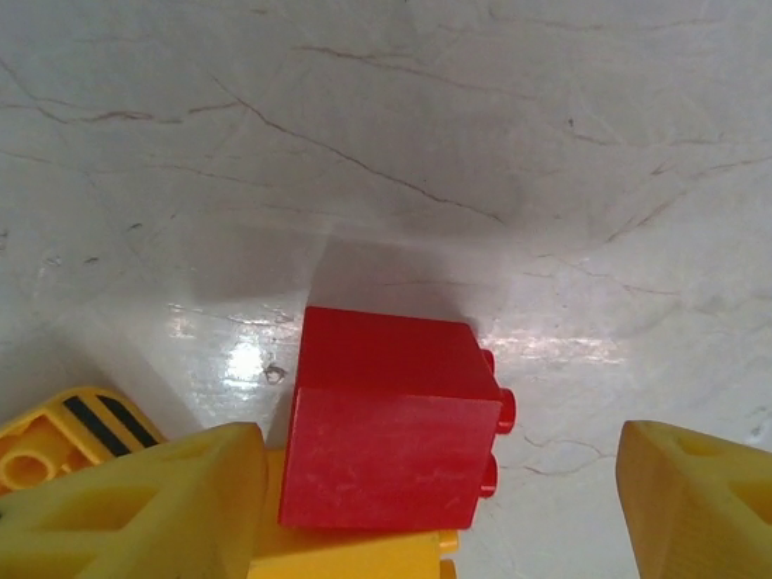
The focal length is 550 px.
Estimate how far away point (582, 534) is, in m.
0.161
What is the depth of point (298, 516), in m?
0.103
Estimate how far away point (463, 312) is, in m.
0.131
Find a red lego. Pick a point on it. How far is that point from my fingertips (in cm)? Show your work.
Where the fingertips would meet: at (440, 452), depth ≈ 9.3 cm
Red lego: at (395, 426), depth ≈ 10.0 cm
Forward = object depth - fingertip depth = 10.0 - 9.3 = 0.7 cm
Right of the fingertips ≈ -0.8 cm
Down from the fingertips ≈ -0.2 cm
Distance = √(forward² + right² + down²) = √(0.7² + (-0.8)² + (-0.2)²) = 1.1 cm
